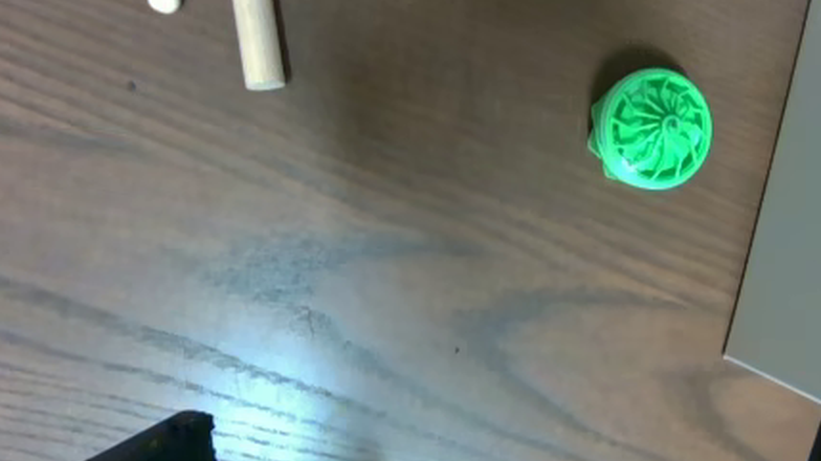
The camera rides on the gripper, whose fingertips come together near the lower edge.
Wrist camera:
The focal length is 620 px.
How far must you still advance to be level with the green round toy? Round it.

18 centimeters

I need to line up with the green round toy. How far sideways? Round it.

Right 6 centimeters

